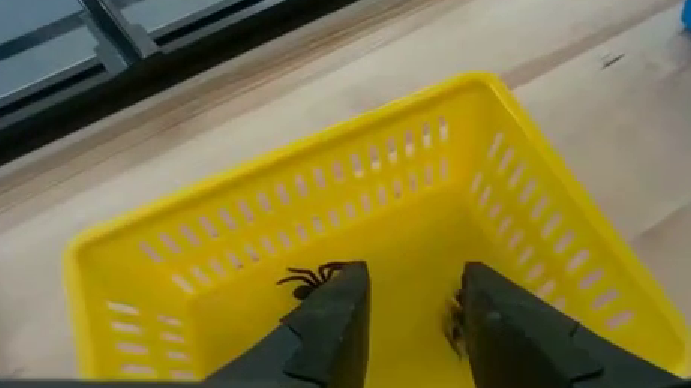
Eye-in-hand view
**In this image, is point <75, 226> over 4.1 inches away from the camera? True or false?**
True

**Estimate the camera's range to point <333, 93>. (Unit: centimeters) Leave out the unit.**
24.3

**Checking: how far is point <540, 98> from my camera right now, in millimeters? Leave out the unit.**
228

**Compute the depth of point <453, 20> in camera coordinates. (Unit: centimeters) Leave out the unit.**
25.7

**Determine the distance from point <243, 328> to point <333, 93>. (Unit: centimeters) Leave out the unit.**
12.0

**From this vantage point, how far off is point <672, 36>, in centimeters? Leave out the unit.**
23.5

